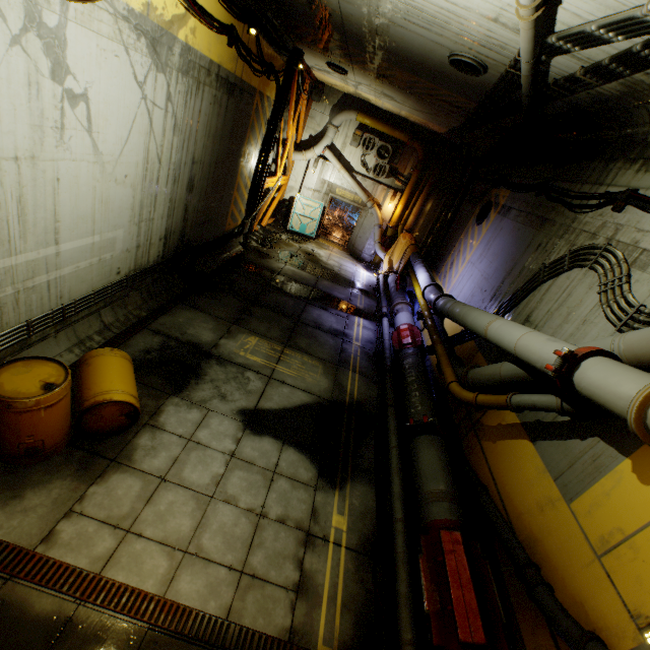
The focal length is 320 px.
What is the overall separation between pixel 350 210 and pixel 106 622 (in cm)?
3246

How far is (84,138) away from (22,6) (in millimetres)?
1486

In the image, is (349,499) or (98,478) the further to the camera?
(349,499)

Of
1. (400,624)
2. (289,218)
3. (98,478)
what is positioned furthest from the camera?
(289,218)

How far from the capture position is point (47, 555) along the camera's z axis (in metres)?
3.57

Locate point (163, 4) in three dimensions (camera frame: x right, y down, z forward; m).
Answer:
(-2.54, -5.03, 5.10)

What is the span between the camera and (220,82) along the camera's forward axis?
756cm

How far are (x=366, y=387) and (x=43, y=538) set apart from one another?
6.42m

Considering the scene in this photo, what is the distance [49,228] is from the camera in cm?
471

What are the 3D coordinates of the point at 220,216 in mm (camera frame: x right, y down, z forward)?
(-3426, -3560, 10695)

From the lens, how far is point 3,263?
4266mm

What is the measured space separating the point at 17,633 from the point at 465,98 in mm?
12731

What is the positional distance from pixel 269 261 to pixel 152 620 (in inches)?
452

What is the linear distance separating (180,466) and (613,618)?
18.2ft

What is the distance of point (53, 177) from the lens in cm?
446

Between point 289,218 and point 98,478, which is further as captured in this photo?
point 289,218

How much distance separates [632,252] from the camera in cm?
495

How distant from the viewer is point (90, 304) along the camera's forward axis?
20.3 ft

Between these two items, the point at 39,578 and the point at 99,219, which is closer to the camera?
the point at 39,578

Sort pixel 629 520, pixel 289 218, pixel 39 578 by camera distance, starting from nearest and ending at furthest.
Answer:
pixel 39 578
pixel 629 520
pixel 289 218

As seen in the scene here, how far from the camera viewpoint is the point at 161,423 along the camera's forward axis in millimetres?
5430

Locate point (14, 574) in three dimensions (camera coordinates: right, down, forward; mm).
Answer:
(-3202, 2573, 3354)

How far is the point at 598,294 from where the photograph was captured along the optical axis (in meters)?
5.16
